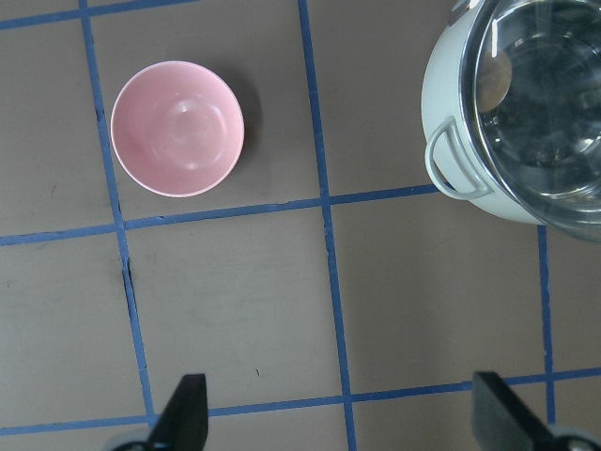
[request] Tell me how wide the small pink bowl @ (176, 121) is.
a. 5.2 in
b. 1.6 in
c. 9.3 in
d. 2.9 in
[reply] a. 5.2 in
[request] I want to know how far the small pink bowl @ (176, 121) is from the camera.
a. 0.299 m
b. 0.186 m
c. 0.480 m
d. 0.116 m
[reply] c. 0.480 m
